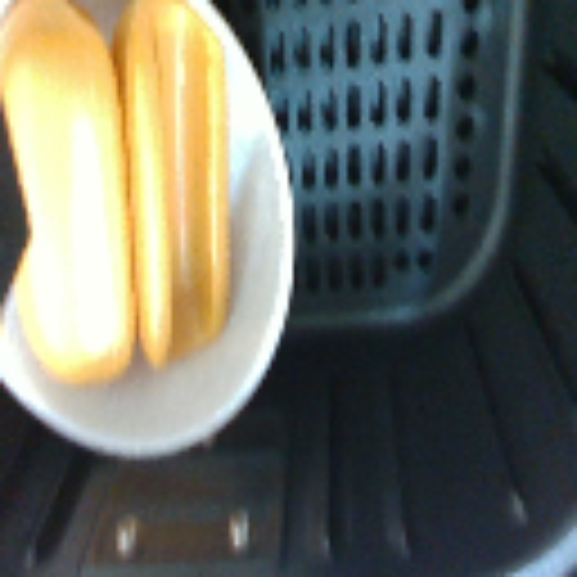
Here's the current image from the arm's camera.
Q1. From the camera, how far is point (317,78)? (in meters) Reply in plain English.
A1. Approximately 0.209 m.

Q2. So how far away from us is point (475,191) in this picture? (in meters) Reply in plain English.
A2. 0.211 m or so.

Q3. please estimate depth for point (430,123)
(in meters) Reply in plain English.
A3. It's 0.209 m away.

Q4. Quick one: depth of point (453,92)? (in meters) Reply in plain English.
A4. It's roughly 0.206 m from the lens.

